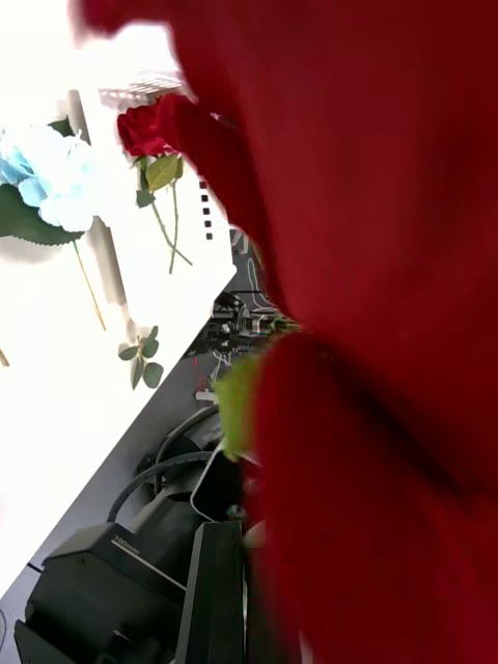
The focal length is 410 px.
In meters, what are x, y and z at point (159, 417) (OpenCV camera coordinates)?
(-0.510, 0.500, 2.375)

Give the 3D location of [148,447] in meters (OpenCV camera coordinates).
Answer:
(-0.544, 0.644, 2.261)

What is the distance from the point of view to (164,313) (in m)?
0.65

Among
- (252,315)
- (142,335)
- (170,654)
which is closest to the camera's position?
(170,654)

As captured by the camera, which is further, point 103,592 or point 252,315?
point 252,315

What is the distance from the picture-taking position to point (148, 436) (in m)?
2.26

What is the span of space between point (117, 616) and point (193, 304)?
0.53 meters

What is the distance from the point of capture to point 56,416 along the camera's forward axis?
51.5cm

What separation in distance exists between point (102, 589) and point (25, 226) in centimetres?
35.5

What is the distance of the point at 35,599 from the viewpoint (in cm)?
17.0

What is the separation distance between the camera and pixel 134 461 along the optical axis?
2.12 metres

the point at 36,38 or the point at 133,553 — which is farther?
the point at 36,38

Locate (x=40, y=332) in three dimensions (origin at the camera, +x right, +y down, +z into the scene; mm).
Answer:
(-246, 0, 484)

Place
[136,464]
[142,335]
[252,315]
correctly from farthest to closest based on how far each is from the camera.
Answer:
[136,464], [252,315], [142,335]

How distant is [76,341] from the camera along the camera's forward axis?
54.8 cm

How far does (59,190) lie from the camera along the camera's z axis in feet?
1.33

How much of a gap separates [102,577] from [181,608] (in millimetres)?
34

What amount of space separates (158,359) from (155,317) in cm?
15.7

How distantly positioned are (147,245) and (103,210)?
26.8 cm

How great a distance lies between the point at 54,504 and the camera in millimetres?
517

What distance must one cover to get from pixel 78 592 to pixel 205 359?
2905 millimetres

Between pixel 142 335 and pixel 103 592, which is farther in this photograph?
pixel 142 335

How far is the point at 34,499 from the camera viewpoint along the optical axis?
0.48m
